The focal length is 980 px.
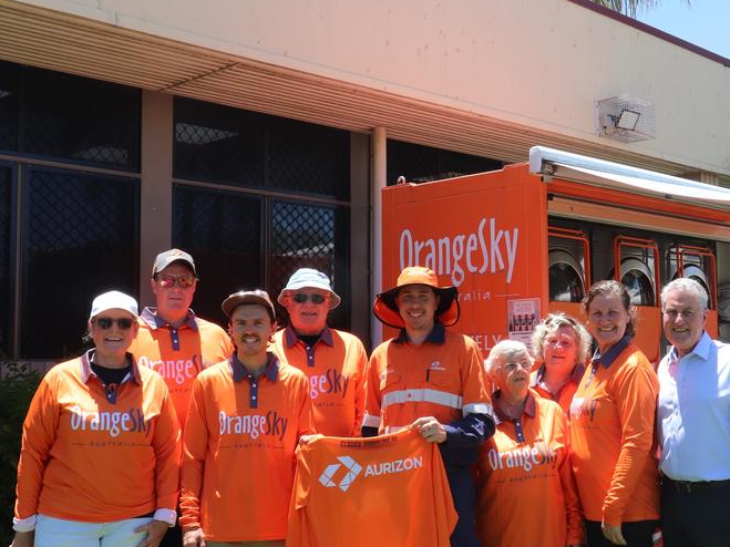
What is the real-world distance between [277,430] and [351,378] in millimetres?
525

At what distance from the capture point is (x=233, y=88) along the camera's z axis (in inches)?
277

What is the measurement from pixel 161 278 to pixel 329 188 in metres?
3.72

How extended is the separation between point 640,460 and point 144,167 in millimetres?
4310

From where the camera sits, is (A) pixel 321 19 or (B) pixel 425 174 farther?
(B) pixel 425 174

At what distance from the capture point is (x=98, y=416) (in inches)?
151

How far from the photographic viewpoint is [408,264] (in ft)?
20.7

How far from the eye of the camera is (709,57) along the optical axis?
10361 mm

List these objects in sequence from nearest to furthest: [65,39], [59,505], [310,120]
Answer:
[59,505], [65,39], [310,120]

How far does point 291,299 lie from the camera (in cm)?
452

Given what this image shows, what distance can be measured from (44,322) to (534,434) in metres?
3.69

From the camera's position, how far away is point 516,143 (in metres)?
8.82

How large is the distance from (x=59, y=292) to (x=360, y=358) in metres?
2.92

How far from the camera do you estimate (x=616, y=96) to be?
901 centimetres

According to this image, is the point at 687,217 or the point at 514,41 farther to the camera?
the point at 514,41

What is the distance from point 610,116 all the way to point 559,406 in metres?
5.05

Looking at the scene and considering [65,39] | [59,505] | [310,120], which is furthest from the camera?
[310,120]

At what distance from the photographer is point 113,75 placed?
6709mm

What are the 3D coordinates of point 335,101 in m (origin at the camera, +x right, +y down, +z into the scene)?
(-0.22, -1.30, 7.41)

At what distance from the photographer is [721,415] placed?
13.2ft

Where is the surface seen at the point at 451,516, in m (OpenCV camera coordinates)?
(0.35, 0.99, 3.97)

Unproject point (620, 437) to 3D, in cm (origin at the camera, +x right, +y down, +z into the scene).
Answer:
(113, 73, 430)

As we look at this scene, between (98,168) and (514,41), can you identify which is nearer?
(98,168)
